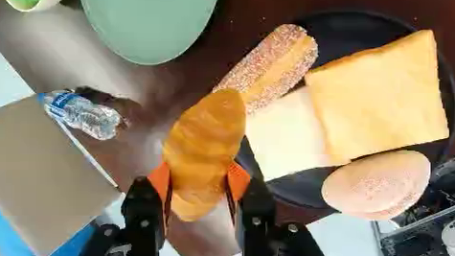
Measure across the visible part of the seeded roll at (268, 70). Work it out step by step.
Physical size: about 5.9 cm
Opposite edges: (251, 51), (287, 91)
Apparent size = sqrt((287 - 251)^2 + (91 - 51)^2) = 54 px
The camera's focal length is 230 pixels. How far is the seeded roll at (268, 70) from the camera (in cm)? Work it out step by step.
Depth = focal length * physical size / apparent size = 230 * 5.9 / 54 = 25.1 cm
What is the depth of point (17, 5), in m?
0.376
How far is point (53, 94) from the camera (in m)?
0.461
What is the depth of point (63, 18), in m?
0.428
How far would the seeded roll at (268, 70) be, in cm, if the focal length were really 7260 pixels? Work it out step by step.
Depth = focal length * physical size / apparent size = 7260 * 5.9 / 54 = 793.2 cm
